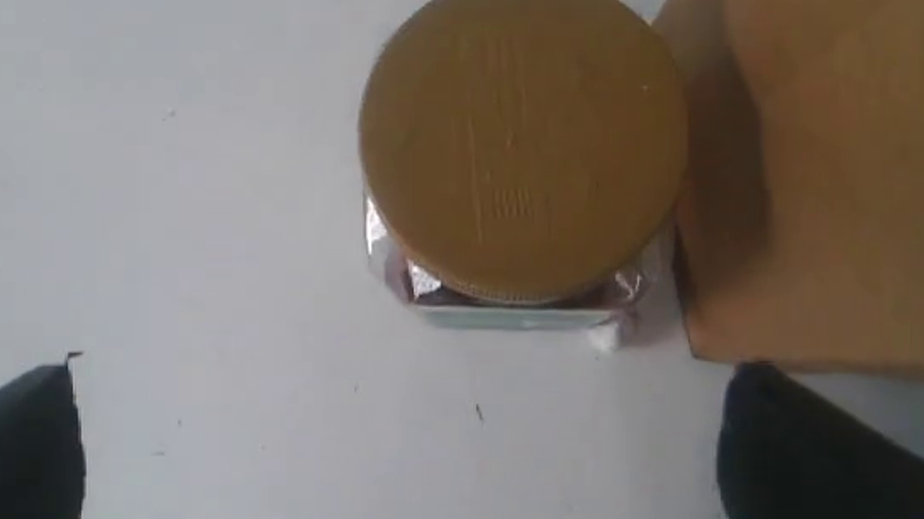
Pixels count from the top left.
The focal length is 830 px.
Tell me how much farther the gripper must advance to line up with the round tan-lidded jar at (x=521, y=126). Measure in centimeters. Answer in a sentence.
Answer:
In the pointing direction, the distance still to close between the jaws and the round tan-lidded jar at (x=521, y=126) is 13.3cm.
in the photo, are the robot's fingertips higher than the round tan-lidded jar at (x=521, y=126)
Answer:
No.
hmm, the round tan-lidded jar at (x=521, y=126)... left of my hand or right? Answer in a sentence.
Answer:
Compared with the jaws, the round tan-lidded jar at (x=521, y=126) is off to the right.
